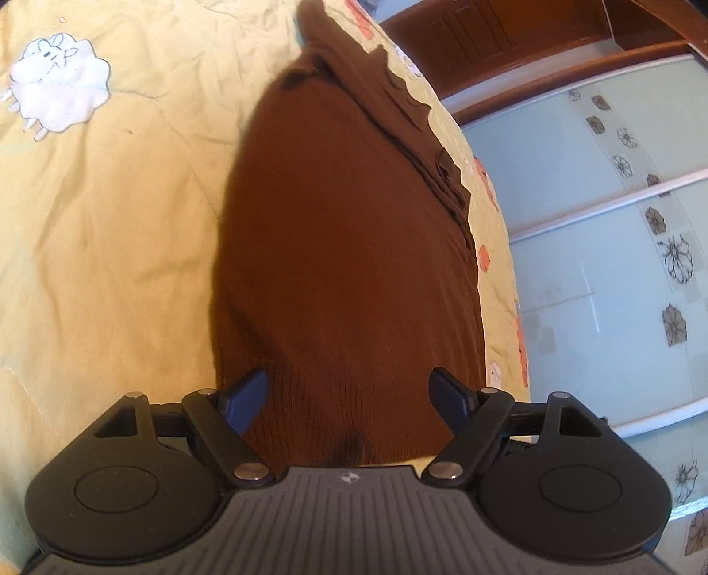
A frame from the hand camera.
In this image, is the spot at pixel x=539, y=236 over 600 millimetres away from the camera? Yes
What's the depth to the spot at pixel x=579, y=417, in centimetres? 7 centimetres
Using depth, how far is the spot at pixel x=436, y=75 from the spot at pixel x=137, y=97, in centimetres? 282 centimetres
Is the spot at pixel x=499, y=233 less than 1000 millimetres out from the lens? Yes
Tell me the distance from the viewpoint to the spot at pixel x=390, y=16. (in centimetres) 174 centimetres
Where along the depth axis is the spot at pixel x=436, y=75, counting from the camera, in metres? 2.21 metres
